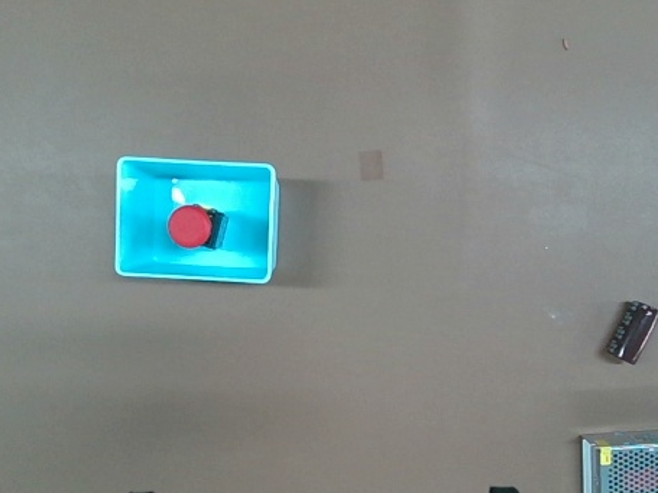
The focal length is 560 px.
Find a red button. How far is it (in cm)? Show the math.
Location: (191, 223)
Edges: (168, 226), (211, 226)
Size in the image = 211 - 168 = 43 px
Actual size: about 3.9 cm
Distance from the camera = focal length * actual size / size in the image = 560 * 3.9 / 43 = 50.8 cm
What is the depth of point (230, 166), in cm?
51.0
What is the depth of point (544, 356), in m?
0.587
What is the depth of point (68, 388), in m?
0.591
